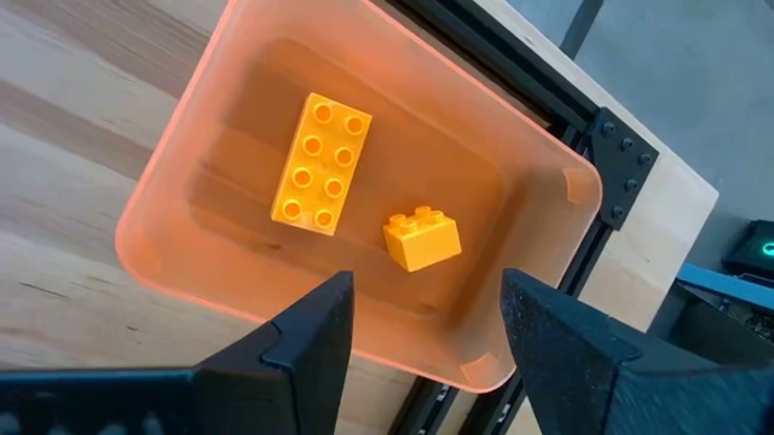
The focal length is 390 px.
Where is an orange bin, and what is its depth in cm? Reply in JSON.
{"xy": [457, 156], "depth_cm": 24.0}
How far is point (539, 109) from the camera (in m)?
0.24
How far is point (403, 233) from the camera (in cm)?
20.7
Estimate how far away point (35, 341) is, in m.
0.18
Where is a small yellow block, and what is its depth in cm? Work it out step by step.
Pixel: (331, 131)
Edge pixels: (300, 227), (340, 103)
Size in the image = √((340 − 300)² + (227 − 103)²) = 130 px
Real size ≈ 6.4 cm
Depth = focal length × real size ÷ size in the image = 390 × 6.4 ÷ 130 = 19.2 cm
